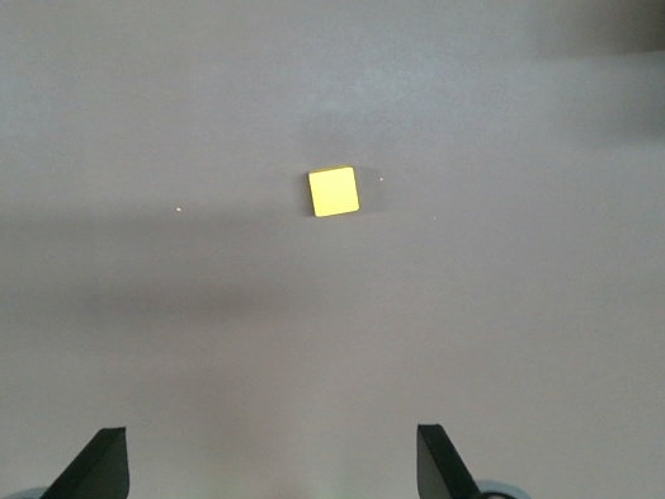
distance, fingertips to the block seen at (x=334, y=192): 16.2 inches
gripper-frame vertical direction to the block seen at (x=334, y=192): up
